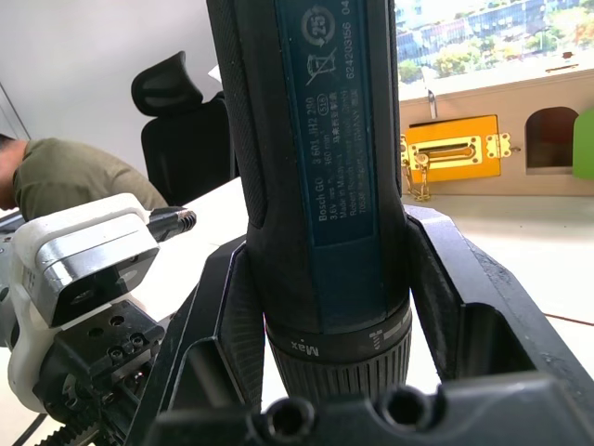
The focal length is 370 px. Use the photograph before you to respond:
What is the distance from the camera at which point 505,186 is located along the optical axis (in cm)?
40.7

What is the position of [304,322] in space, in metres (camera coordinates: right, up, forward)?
(0.002, -0.023, 0.080)

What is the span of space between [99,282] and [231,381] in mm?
87

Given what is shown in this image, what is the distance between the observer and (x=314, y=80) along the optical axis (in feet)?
0.204

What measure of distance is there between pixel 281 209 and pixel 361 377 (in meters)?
0.045

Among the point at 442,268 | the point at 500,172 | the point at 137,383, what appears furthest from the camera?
the point at 500,172

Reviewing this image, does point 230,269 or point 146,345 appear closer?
point 230,269

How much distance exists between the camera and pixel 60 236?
0.120m

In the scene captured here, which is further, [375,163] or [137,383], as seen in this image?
[137,383]

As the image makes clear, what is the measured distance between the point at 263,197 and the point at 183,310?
2.6 centimetres

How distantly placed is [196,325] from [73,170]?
955 mm

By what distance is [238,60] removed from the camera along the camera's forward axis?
0.209ft

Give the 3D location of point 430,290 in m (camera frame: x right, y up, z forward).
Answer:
(0.026, -0.013, 0.069)

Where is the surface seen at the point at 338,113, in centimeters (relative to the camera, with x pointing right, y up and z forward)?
(0.7, 1.9, 6.4)

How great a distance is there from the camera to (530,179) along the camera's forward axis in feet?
1.283

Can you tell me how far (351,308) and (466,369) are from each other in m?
0.025

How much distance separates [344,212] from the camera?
0.070m

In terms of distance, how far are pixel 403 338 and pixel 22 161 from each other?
1036mm

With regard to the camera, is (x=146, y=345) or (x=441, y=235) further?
(x=146, y=345)

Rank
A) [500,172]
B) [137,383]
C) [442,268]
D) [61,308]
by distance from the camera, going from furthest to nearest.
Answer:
[500,172] → [137,383] → [61,308] → [442,268]

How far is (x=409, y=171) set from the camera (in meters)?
0.446

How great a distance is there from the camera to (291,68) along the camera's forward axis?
61mm

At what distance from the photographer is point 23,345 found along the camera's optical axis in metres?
0.145
